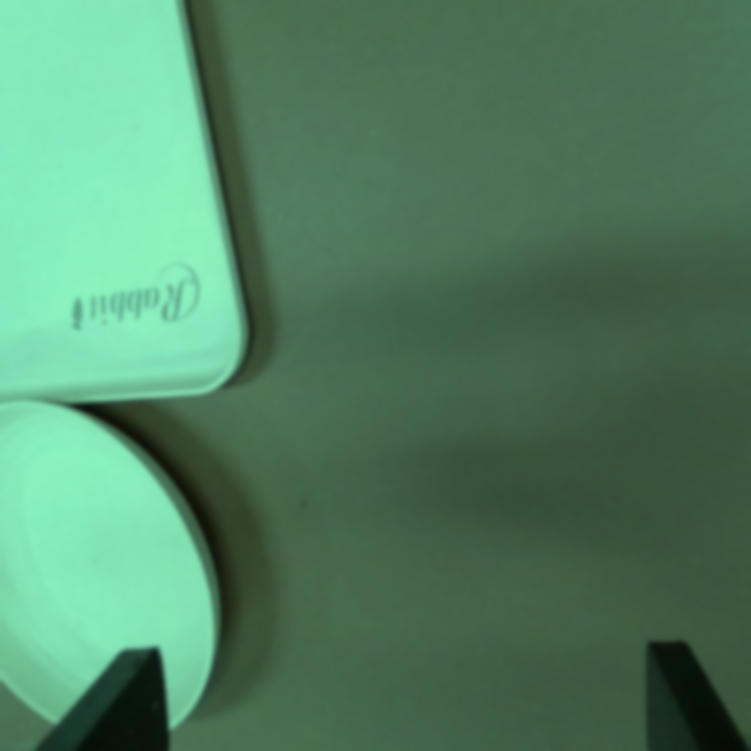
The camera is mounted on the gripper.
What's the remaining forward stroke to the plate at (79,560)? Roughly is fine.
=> about 30 cm
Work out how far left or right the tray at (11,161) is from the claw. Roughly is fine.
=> left by 21 cm
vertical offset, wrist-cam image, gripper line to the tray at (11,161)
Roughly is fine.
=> up by 13 cm
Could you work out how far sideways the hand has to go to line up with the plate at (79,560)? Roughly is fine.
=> left by 21 cm
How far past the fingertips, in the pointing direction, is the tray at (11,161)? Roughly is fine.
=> about 26 cm
